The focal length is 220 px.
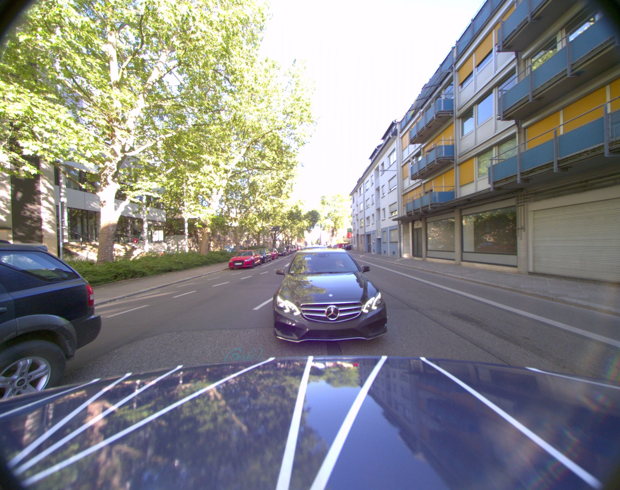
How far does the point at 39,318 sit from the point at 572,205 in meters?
12.8

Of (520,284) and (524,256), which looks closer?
(520,284)

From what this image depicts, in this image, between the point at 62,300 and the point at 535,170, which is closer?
the point at 62,300

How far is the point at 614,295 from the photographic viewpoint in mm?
5978

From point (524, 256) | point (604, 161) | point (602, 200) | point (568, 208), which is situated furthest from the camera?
point (524, 256)

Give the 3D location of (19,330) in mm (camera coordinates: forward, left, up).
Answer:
(2051, 2747, -779)

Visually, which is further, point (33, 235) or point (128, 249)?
point (128, 249)

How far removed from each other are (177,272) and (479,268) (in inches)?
694

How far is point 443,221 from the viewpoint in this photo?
14.6 metres

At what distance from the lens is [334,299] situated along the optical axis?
3.28m

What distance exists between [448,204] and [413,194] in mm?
6842

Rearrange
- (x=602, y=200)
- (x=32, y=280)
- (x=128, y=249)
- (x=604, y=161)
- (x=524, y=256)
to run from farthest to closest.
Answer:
1. (x=128, y=249)
2. (x=524, y=256)
3. (x=602, y=200)
4. (x=604, y=161)
5. (x=32, y=280)

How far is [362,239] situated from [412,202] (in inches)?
785

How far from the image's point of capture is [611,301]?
5.48 meters

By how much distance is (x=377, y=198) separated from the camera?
2998 cm

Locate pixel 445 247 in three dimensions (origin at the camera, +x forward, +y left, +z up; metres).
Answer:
(16.79, -10.38, 0.02)

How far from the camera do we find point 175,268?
1410 cm

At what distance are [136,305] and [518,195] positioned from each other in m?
14.8

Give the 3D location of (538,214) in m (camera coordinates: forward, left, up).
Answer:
(8.50, -8.87, 1.28)

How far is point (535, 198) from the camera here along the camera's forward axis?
8.38 metres

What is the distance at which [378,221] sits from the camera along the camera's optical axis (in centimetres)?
2937

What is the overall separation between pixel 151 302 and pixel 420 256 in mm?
17879

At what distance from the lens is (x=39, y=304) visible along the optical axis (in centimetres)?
229
